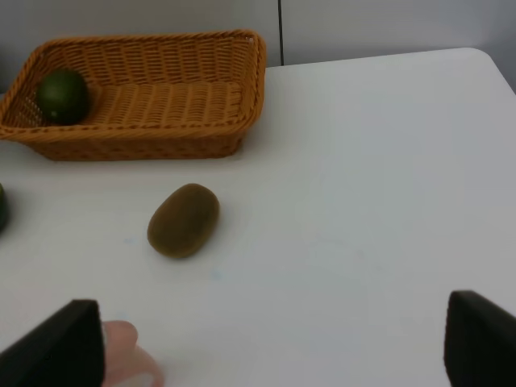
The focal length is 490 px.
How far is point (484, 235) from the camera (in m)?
0.457
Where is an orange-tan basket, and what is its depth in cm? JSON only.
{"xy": [144, 145], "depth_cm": 53.8}
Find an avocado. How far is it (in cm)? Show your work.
Pixel: (63, 95)
Edge pixels: (40, 108), (86, 87)
Apparent span = √((86 − 40)² + (108 − 87)²) = 51 px
Physical span ≈ 6.1 cm
Distance from the camera = focal length × physical span / apparent span = 490 × 6.1 / 51 = 58.6 cm
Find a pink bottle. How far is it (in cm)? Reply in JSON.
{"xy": [125, 359], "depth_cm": 34.0}
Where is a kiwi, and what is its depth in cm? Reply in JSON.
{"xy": [184, 220], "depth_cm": 45.6}
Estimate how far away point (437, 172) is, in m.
0.515
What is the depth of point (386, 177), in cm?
51.5
